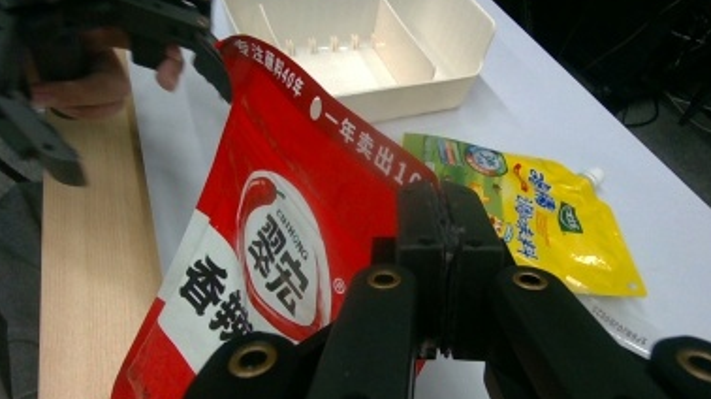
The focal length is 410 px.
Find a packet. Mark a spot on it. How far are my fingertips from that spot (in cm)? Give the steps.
Where the fingertips would meet: pixel (424, 220), depth ~ 11.2 cm
Packet: pixel (552, 221), depth ~ 35.2 cm
Forward = object depth - fingertip depth = 35.2 - 11.2 = 24.0 cm
Right of the fingertips ~ 12.9 cm
Down from the fingertips ~ 1.4 cm
Straight-line distance = sqrt(forward**2 + right**2 + down**2) = sqrt(24.0**2 + 12.9**2 + 1.4**2) = 27.3 cm
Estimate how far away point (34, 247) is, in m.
0.306
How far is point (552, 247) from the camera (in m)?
0.333
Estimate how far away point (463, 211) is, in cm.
8.8
